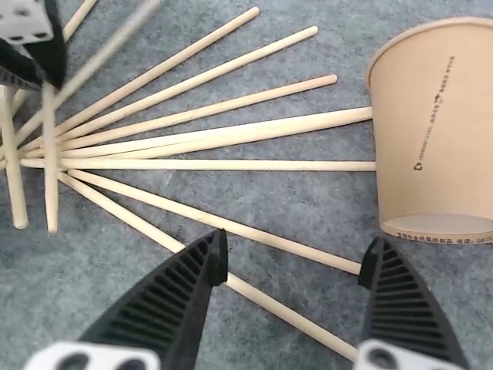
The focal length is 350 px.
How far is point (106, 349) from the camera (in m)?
0.07
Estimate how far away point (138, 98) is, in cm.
21.1
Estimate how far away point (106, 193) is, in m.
0.18
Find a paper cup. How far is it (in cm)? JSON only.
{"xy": [431, 131], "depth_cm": 13.9}
